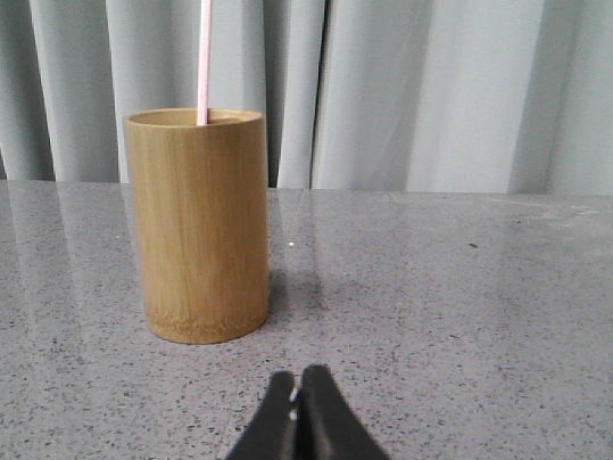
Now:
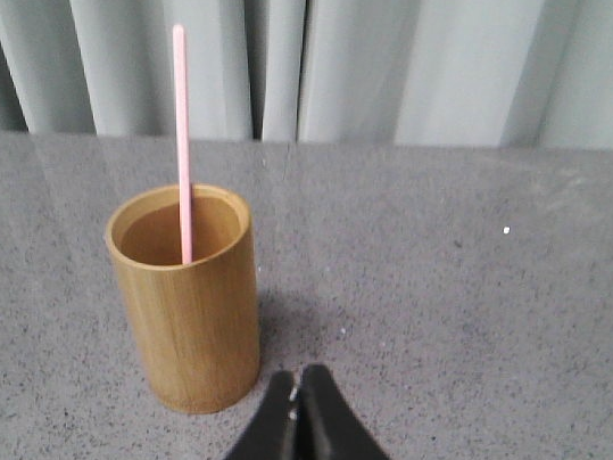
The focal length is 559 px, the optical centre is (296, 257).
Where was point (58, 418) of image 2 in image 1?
[46, 344]
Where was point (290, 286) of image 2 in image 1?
[301, 267]
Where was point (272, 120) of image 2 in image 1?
[287, 167]
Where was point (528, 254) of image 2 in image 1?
[546, 252]
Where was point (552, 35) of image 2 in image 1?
[546, 88]
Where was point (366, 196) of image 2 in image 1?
[378, 218]
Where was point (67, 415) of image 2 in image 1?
[56, 342]
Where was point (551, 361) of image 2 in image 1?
[583, 317]
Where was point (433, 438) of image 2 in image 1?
[459, 366]
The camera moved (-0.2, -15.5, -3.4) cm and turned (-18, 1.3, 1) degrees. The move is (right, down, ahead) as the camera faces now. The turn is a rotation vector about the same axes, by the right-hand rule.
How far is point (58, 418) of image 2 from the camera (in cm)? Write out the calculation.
Same point in image 1: (46, 344)
Lens distortion: small
Corrected for the turn = (46, 344) rotated by (18, -1.3, -1) degrees = (31, 171)
Parallax in y = 171 - 418 = -247 px
Pixels from centre = 171 - 257 = -86 px
Depth = (focal length * move down - pixels from centre * move ahead) / parallax = (559 * (-15.5) - (-86) * (-3.4)) / (-247) = (-8664.5 - 292.4) / (-247) = -8956.9 / (-247) = 36.3 cm
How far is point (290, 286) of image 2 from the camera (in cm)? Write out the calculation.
Same point in image 1: (301, 267)
Lens distortion: small
Corrected for the turn = (301, 267) rotated by (18, -1.3, -1) degrees = (287, 86)
Parallax in y = 86 - 286 = -200 px
Pixels from centre = 86 - 257 = -171 px
Depth = (focal length * move down - pixels from centre * move ahead) / parallax = (559 * (-15.5) - (-171) * (-3.4)) / (-200) = (-8664.5 - 581.4) / (-200) = -9245.9 / (-200) = 46.2 cm
